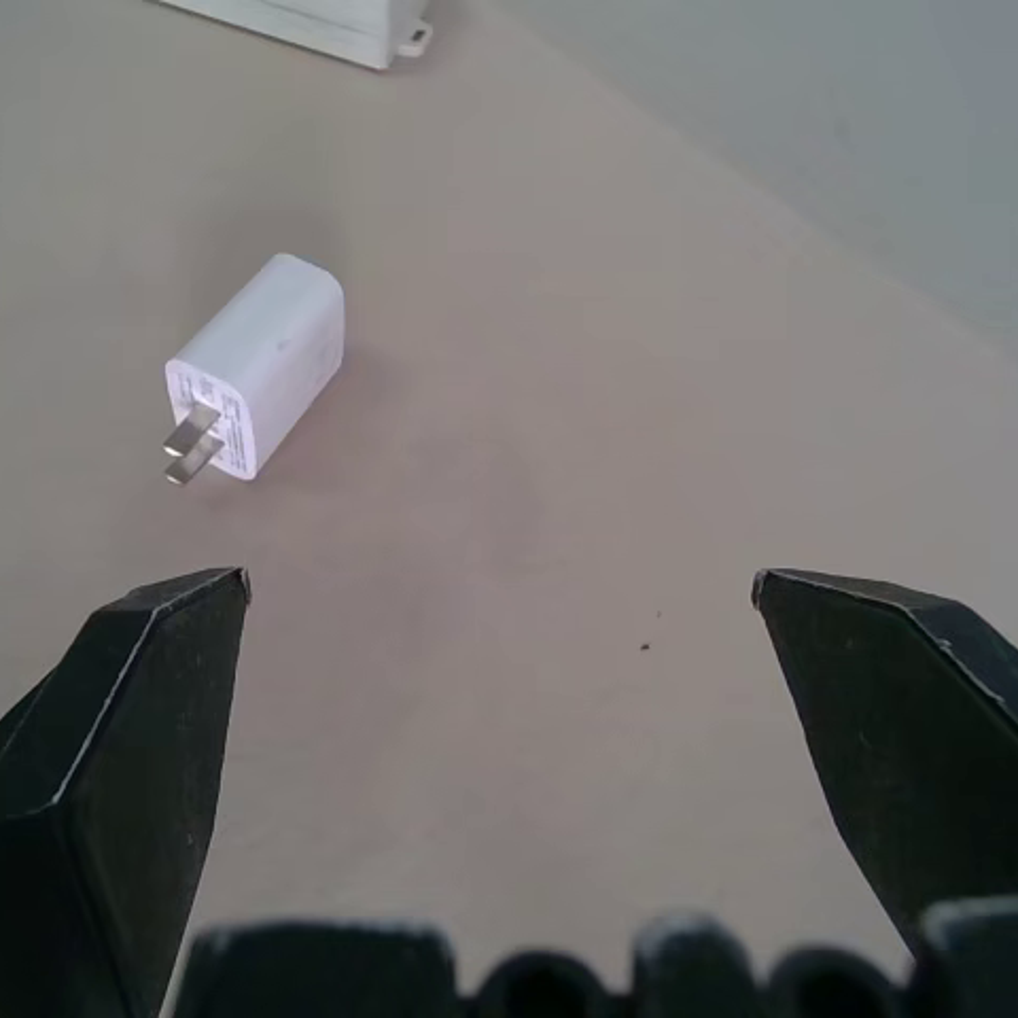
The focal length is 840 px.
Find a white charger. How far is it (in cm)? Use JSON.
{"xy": [251, 372], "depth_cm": 20.4}
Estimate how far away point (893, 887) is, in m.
0.076
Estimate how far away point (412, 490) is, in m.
0.236
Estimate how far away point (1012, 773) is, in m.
0.063
